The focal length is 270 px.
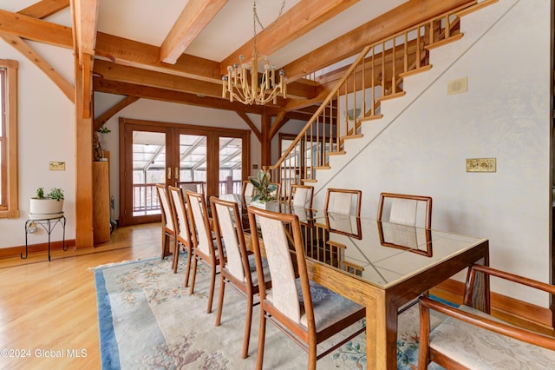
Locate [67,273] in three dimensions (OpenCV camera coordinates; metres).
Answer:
(-2.26, 0.95, 2.90)

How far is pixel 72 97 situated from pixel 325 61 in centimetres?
346

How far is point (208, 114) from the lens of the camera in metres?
6.27

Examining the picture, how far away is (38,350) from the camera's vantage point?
1.69 metres

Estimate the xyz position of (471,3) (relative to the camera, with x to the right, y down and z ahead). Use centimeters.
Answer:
(172, -161, 238)

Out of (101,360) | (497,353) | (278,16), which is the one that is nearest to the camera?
(497,353)

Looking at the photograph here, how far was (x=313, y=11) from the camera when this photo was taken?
242 centimetres

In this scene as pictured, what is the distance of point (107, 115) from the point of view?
16.6 feet

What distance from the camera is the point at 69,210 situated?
374cm

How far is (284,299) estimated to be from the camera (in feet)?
4.31

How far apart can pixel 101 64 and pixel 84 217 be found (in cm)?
216

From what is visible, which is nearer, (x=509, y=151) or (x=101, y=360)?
(x=101, y=360)

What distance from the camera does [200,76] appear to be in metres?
3.95

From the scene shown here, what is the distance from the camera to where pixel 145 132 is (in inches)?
219

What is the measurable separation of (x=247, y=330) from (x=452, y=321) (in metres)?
1.08

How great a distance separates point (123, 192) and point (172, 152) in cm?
125

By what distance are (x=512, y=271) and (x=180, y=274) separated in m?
3.00

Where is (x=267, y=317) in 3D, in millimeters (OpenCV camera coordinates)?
(-55, 729, 1483)

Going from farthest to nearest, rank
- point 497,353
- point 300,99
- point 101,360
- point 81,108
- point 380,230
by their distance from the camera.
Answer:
point 300,99 → point 81,108 → point 380,230 → point 101,360 → point 497,353

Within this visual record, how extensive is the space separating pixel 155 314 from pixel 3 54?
374cm

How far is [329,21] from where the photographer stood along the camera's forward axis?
3.02 m

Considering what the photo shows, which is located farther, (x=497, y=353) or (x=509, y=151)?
(x=509, y=151)

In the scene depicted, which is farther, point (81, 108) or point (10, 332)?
point (81, 108)
